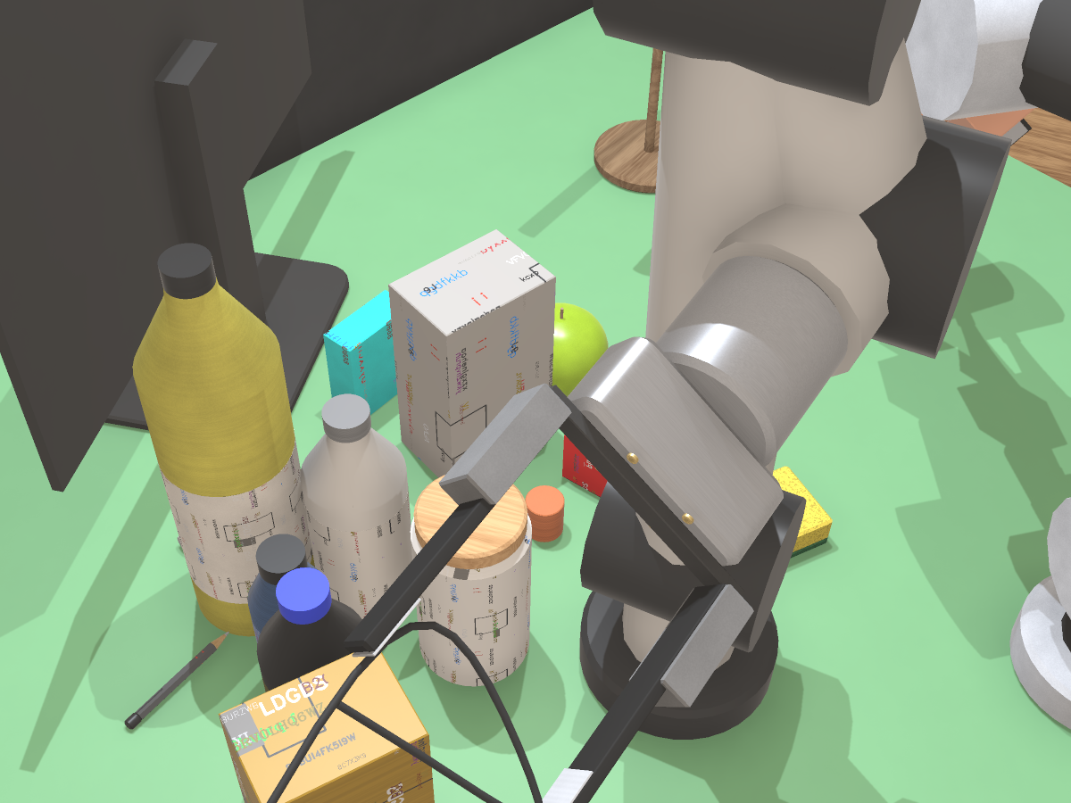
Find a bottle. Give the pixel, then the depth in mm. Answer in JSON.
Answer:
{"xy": [356, 505], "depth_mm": 867}

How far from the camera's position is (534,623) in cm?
97.3

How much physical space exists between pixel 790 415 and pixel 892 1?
0.542 feet

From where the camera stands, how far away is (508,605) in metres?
0.874

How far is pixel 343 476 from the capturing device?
86.1cm

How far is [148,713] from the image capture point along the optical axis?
913 millimetres

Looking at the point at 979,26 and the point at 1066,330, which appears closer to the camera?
the point at 979,26

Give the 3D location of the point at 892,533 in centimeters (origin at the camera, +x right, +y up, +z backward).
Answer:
(27.1, -10.1, -103.3)

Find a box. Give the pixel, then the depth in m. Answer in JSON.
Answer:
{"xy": [469, 343], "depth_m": 0.953}

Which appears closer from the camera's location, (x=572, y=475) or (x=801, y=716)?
(x=801, y=716)

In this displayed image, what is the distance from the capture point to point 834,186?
572mm

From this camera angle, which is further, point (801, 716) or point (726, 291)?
point (801, 716)

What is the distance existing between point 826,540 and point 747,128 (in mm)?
529

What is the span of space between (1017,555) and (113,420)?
0.710m

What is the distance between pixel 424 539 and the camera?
83.8 centimetres

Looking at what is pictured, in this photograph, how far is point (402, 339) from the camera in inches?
39.10

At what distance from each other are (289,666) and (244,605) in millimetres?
163

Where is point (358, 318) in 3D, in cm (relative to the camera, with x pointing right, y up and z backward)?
(-13.9, 6.5, -106.5)

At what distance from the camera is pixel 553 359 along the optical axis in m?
1.075
